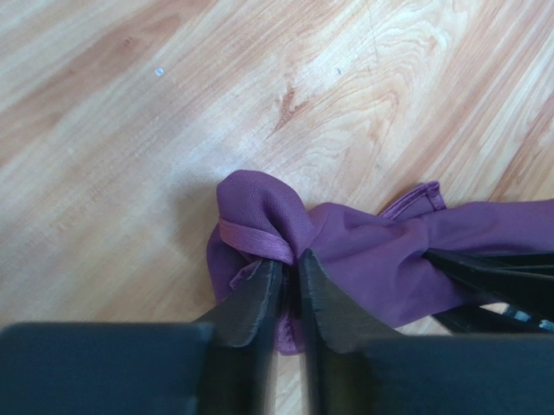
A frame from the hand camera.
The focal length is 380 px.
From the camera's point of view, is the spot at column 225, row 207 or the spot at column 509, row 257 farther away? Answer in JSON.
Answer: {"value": "spot at column 509, row 257"}
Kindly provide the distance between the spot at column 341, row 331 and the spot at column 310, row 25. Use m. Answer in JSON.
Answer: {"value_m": 0.164}
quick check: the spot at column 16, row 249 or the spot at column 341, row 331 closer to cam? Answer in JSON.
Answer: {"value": "spot at column 341, row 331"}
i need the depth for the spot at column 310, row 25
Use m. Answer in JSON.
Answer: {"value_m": 0.188}
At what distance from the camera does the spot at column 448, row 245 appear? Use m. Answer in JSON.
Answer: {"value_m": 0.198}
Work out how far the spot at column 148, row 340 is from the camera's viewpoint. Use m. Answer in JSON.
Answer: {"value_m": 0.033}
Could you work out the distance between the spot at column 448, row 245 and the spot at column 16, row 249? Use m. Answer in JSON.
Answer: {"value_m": 0.196}
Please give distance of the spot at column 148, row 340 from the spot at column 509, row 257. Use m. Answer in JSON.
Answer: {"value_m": 0.198}
